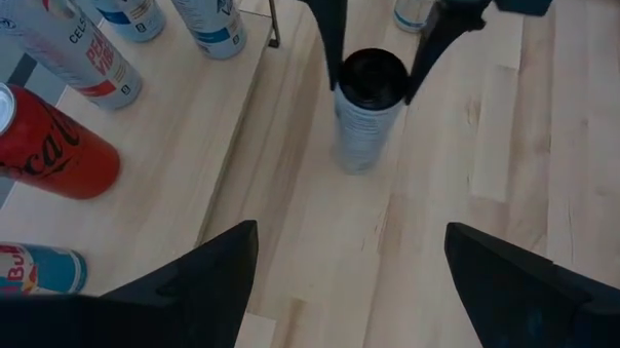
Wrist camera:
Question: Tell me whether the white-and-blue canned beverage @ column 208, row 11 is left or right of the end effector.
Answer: left

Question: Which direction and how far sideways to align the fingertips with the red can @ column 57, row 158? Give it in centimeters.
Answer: 22.7 left

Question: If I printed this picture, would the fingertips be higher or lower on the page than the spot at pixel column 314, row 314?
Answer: higher

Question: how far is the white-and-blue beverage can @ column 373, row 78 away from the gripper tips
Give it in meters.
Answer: 0.175

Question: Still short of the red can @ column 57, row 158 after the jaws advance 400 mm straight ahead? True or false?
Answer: false

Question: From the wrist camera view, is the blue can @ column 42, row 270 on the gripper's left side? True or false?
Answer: true

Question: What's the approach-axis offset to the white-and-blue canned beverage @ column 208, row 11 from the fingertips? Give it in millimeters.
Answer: 251

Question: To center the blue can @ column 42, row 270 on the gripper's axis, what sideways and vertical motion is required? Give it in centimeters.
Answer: 23.9 left and 9.9 down

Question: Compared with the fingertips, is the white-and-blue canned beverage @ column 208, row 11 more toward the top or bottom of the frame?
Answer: top

